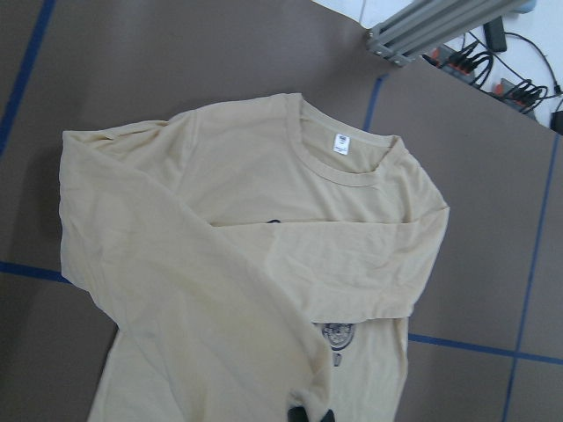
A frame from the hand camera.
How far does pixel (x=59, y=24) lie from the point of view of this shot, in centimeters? It's 40.8cm away.
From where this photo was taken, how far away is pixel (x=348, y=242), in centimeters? Estimated at 54.7cm.
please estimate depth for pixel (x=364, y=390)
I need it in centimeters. Estimated at 55.3cm.
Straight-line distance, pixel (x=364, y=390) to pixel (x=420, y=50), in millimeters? 460mm or so.
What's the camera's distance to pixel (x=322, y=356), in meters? Somewhere near 0.213m.
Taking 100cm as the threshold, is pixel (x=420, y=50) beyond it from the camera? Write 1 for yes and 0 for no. 0
